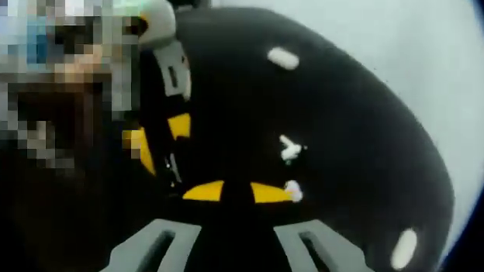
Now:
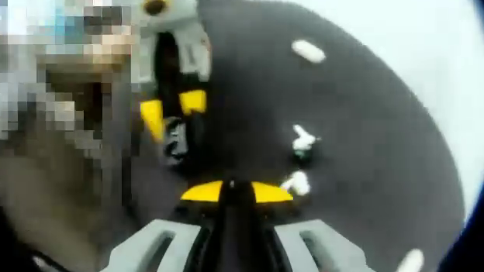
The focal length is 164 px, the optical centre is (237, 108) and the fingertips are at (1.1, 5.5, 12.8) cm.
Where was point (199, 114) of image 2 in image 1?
[187, 139]
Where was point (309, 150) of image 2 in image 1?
[297, 159]
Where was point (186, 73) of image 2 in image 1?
[170, 95]
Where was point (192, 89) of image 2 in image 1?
[179, 113]
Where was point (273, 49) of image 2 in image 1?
[248, 59]
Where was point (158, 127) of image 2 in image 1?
[148, 156]
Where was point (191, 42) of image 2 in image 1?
[173, 62]
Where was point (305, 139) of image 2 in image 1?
[292, 148]
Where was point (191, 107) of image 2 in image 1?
[180, 133]
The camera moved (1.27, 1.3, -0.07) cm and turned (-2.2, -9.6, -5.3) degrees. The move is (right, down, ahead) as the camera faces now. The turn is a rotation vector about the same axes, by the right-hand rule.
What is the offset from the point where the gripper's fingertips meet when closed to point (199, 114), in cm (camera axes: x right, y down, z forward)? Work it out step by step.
Match in image 1: (187, 139)
Lens distortion: too large to triangulate
Estimated depth ≈ 14.1 cm
Right of the camera = (x - centre x) · depth / focal length = (199 - 237) · 14.1 / 164 = -3.3 cm
Down from the camera = (y - centre y) · depth / focal length = (114 - 108) · 14.1 / 164 = 0.5 cm
From the fingertips = (right, down, depth) - fingertips = (-3.3, 0.5, 14.1) - (1.1, 5.5, 12.8) = (-4.4, -5.0, 1.3) cm
Would the fingertips close on that exact spot? no
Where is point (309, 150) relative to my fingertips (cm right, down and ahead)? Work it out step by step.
Match in image 1: (297, 159)
Lens distortion: small
Without the rotation = (297, 159) rotated by (2.2, 9.6, 5.3) degrees = (324, 163)
Parallax in x = 324 - 309 = 15 px
Pixels from centre = 324 - 237 = 87 px
Depth = (focal length · move right - pixels from centre · move ahead) / parallax = (164 · 1.27 - 87 · (-0.07)) / 15 = (208.28 - (-6.09)) / 15 = 214.37 / 15 = 14.3 cm
Right of the camera ≈ 6.9 cm
Down from the camera ≈ 4.1 cm
From the fingertips = (right, down, depth) - fingertips = (6.9, 4.1, 14.3) - (1.1, 5.5, 12.8) = (5.8, -1.4, 1.5) cm
Would the fingertips close on that exact spot? no
